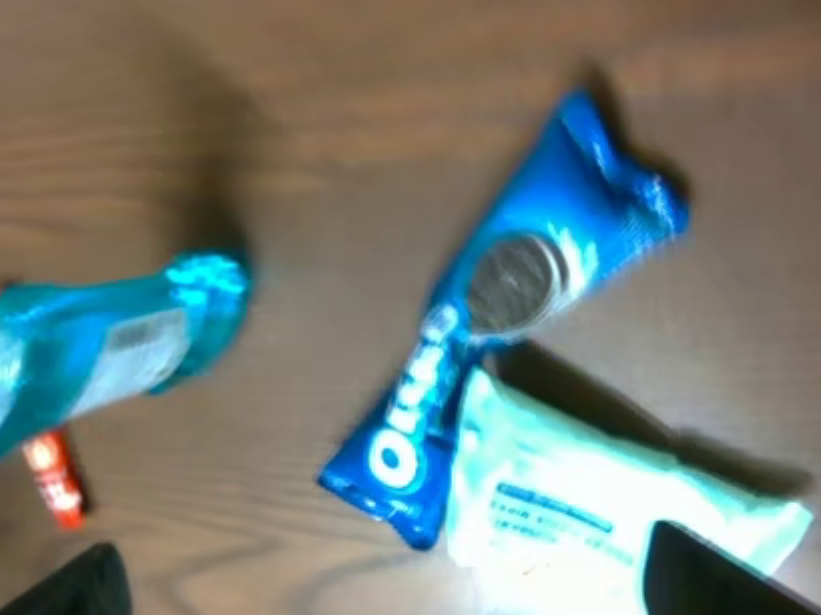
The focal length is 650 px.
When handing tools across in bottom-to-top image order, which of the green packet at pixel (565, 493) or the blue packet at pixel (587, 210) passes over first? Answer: The green packet.
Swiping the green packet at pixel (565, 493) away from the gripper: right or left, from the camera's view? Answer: Right.
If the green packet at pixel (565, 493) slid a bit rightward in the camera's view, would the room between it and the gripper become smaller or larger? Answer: Larger.
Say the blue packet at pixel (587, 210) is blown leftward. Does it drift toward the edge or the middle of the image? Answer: The middle.
